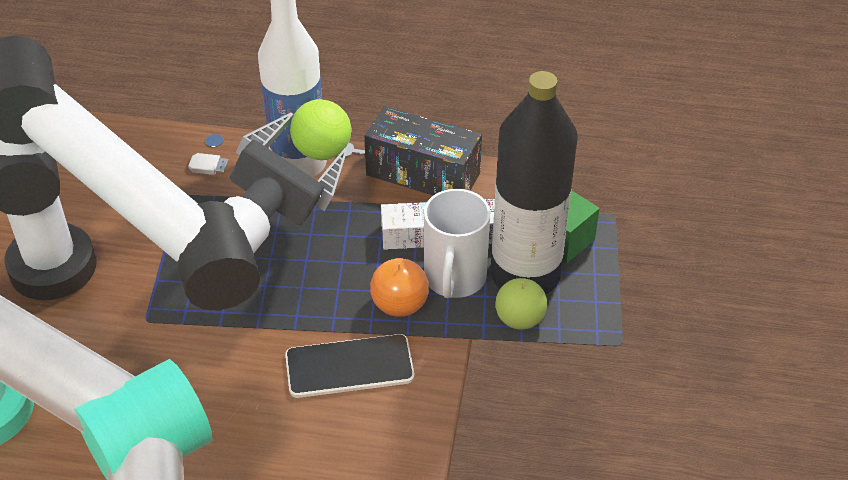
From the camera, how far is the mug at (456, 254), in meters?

1.48m.

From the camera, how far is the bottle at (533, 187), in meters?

1.40m.

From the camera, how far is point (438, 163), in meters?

1.62m.

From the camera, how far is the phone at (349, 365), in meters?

1.46m.

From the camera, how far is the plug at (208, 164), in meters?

1.69m.

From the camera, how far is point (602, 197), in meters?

2.76m.

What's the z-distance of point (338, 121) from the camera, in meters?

1.53m.

